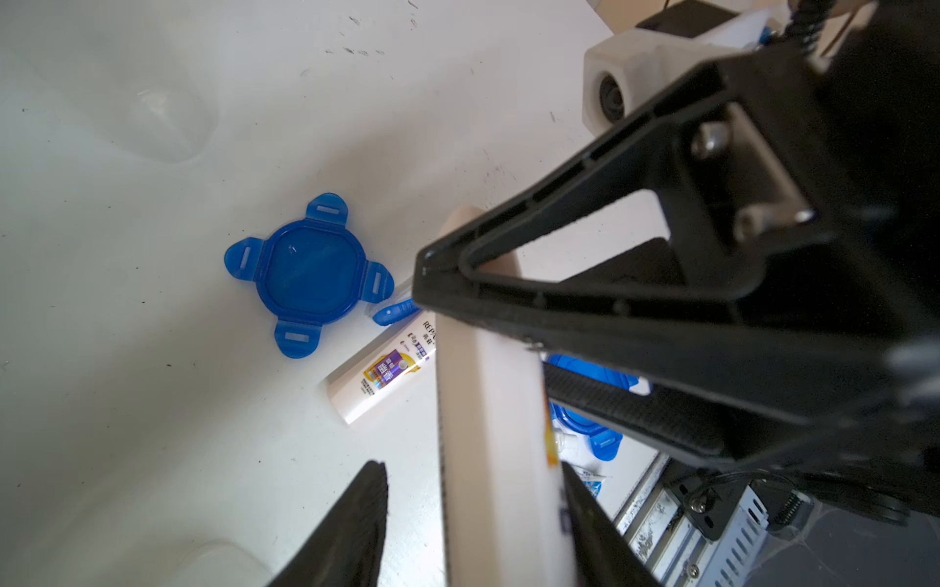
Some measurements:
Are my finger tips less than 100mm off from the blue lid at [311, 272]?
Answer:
No.
